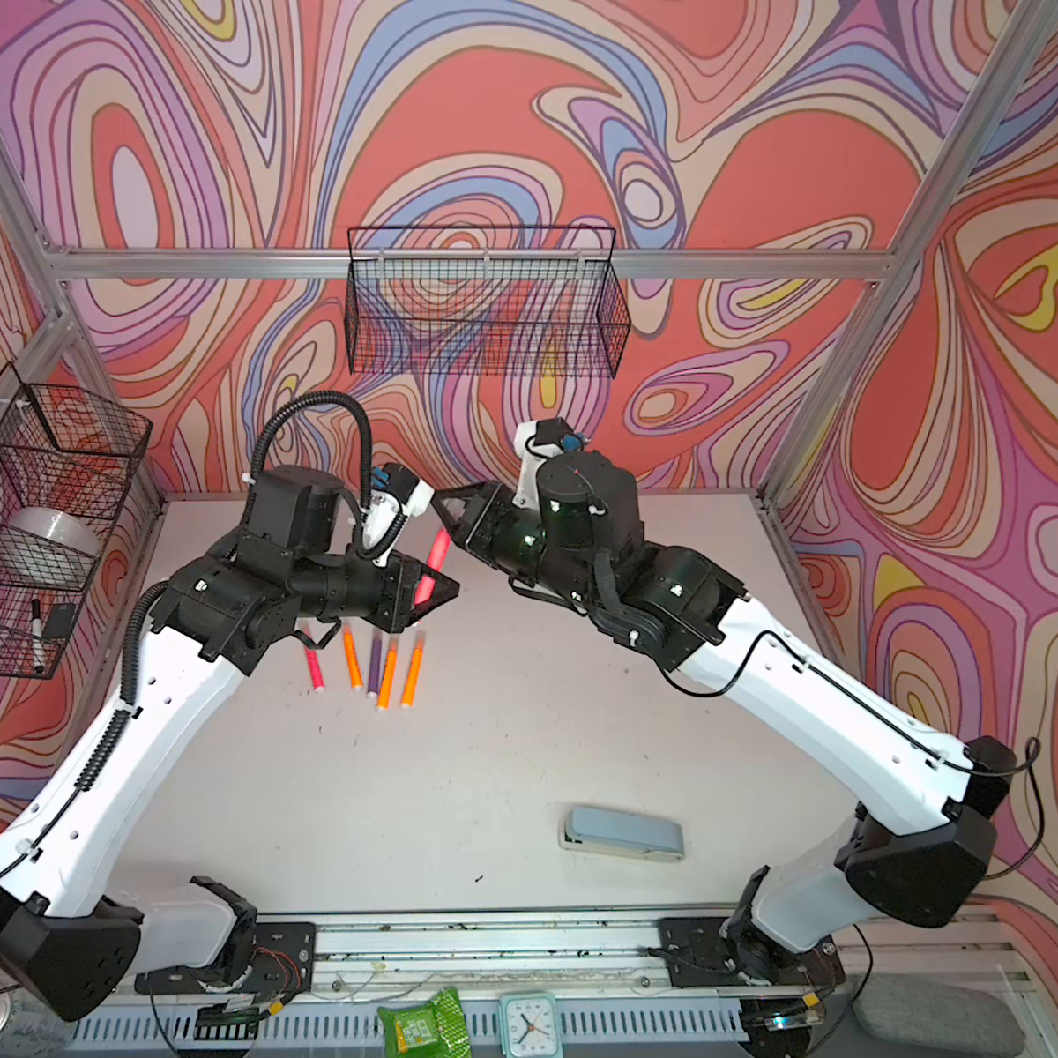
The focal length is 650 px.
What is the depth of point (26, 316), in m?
0.898
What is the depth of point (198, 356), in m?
1.051
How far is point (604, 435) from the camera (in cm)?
119.4
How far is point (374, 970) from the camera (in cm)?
73.9
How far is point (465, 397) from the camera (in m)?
1.136
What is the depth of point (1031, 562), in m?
0.728
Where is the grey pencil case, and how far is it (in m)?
(617, 831), 0.799 m
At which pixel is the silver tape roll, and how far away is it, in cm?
(52, 546), 71.3 cm
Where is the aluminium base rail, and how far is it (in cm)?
(610, 978), 73.4 cm
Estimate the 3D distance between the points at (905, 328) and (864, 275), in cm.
9.8
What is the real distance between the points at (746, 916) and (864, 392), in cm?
82.5
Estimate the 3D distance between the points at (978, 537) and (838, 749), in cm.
56.7
